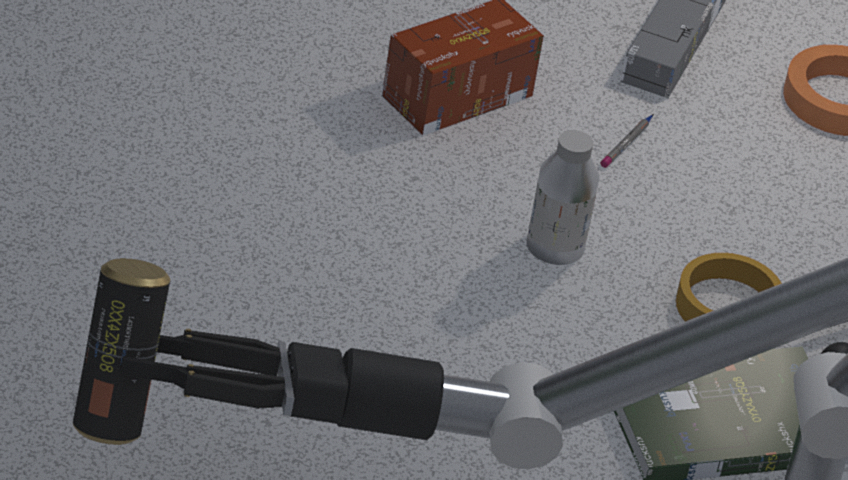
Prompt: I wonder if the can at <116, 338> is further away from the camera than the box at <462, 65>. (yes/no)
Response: No.

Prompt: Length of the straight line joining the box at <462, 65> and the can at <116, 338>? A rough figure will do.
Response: 2 ft.

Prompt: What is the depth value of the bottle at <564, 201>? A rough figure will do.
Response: 9 ft.

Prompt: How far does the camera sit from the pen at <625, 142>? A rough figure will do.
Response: 10 ft.

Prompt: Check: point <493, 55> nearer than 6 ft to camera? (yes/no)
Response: No.

